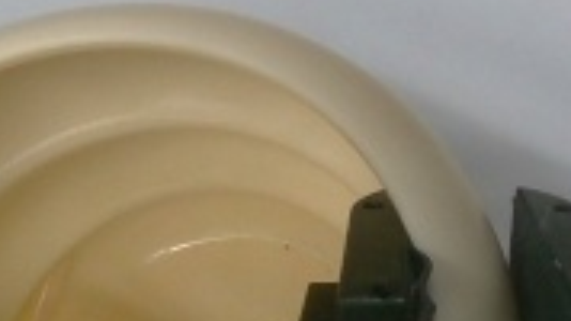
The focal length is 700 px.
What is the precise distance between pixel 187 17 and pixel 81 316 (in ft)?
0.292

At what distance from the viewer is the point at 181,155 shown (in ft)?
0.473

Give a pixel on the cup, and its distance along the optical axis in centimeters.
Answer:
(113, 293), 17.0 centimeters

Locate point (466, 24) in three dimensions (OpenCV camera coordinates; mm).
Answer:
(56, -42, 212)

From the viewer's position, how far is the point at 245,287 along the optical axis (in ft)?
0.549

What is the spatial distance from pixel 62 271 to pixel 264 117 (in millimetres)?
65

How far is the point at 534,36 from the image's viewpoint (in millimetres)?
205

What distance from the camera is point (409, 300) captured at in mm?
75

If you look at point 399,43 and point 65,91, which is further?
point 399,43

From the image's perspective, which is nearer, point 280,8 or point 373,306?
point 373,306

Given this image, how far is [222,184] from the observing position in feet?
0.506

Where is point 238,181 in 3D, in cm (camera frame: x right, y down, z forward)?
(-0.9, 0.5, 15.3)

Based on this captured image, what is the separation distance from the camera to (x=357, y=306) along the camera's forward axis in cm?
7.4

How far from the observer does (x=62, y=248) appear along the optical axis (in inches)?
6.24

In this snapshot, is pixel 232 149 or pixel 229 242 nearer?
pixel 232 149

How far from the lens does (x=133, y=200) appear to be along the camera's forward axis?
0.154 meters

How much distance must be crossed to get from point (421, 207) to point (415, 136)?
0.011m

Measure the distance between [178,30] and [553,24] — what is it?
0.454 ft
